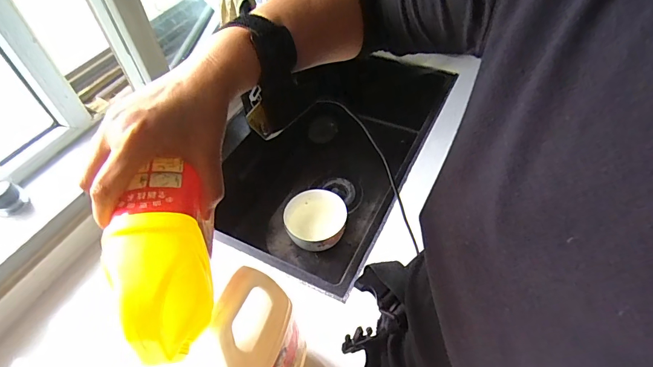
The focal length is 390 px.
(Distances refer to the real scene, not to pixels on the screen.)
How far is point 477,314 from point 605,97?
0.147m

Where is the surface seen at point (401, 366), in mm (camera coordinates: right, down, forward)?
(75, 184, 393)

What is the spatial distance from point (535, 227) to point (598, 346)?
64 millimetres

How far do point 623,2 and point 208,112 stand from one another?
26.5 cm

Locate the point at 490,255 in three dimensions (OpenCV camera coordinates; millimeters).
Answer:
(103, 45, 247)

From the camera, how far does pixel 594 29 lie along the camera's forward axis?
0.198m

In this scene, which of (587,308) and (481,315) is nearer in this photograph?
(587,308)

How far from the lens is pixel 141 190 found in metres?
0.283

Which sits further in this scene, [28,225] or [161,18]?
[161,18]

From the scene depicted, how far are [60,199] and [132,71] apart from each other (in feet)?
0.915

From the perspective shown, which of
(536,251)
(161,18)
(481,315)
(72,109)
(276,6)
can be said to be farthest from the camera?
(161,18)

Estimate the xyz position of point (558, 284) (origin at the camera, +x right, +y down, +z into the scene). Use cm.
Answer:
(12.3, 5.4, 20.7)

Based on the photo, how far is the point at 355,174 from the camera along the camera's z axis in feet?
3.372

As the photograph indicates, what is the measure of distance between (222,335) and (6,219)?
525mm

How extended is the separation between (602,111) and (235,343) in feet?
1.166

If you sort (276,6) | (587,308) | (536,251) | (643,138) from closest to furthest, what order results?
(643,138) < (587,308) < (536,251) < (276,6)

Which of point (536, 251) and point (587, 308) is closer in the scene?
point (587, 308)

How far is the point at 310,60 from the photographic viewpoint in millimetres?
366

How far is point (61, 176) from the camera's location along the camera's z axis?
2.402 feet

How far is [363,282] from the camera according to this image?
431mm

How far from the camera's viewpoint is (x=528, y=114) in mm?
229

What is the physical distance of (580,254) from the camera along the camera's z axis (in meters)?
0.198

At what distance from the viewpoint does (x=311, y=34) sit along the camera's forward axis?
0.341 metres
